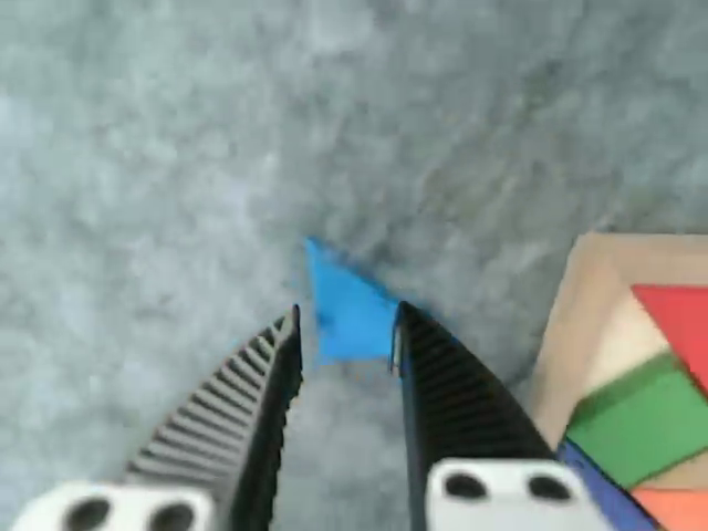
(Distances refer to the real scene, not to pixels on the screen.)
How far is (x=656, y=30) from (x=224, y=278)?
98 mm

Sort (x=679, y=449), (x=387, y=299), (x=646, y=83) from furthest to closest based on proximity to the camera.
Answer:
1. (x=679, y=449)
2. (x=387, y=299)
3. (x=646, y=83)

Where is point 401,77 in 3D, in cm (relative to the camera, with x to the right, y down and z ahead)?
(1.1, -3.3, 9.2)

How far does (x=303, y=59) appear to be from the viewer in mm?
91

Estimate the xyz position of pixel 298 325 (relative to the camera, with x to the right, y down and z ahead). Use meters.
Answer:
(-0.010, 0.015, 0.116)

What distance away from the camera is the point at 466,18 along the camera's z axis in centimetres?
8.8

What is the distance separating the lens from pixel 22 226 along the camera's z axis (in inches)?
4.37

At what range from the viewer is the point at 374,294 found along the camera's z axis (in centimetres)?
11.4

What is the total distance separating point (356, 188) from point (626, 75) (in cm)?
5.4

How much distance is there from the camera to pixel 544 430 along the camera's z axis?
13.3cm

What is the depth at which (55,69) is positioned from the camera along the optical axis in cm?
9.2

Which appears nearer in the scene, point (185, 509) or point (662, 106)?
point (185, 509)

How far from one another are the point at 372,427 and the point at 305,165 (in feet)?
0.267

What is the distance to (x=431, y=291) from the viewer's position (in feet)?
0.386

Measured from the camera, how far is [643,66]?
3.58 inches

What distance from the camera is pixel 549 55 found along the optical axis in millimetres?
91

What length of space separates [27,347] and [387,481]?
11.0cm

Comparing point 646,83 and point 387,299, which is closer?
point 646,83

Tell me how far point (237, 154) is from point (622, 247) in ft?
0.269

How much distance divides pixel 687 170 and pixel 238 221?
0.092 m

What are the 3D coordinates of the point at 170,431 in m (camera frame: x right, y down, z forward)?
(-0.029, 0.029, 0.086)

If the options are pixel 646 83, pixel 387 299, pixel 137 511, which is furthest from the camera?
pixel 387 299

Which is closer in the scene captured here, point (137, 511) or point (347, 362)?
point (137, 511)
